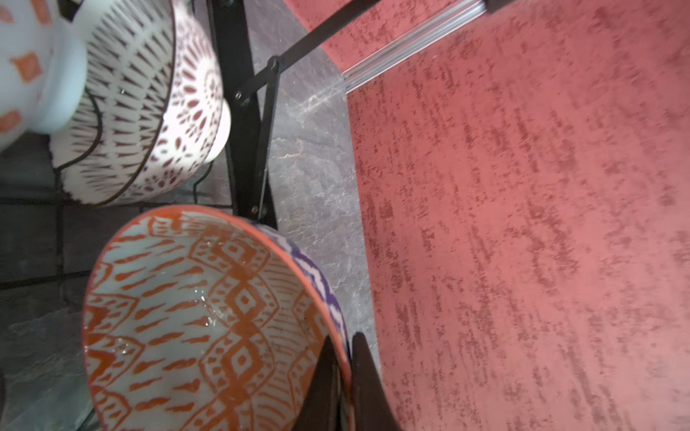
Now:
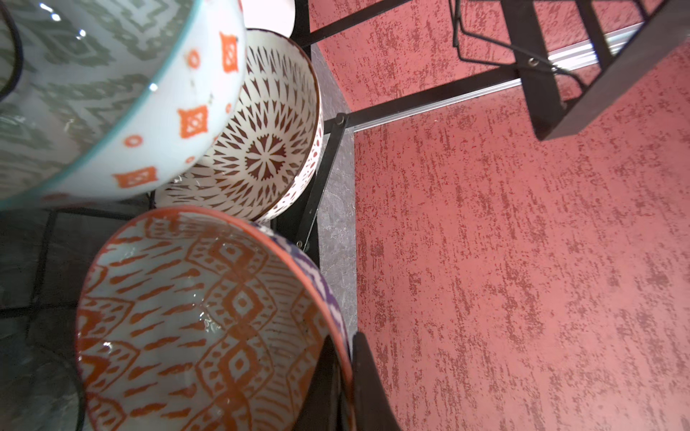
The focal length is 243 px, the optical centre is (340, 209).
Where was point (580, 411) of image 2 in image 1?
[628, 352]
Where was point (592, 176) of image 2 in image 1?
[634, 76]
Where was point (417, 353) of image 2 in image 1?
[437, 309]
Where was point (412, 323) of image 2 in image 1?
[429, 280]
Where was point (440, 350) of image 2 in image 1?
[461, 303]
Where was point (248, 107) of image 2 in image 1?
[160, 68]
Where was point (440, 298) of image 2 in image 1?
[456, 250]
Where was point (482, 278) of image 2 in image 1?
[502, 222]
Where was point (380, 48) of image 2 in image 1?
out of view
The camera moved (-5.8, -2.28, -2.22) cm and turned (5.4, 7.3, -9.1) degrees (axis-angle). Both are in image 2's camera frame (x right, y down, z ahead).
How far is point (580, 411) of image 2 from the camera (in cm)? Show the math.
In image 1: (628, 352)
Lens distortion: small, but non-square pixels can throw off triangulation
Depth ≈ 36.2 cm
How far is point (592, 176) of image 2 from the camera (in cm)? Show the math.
In image 1: (634, 76)
Lens distortion: small, but non-square pixels can throw off triangulation
Depth ≈ 44.5 cm
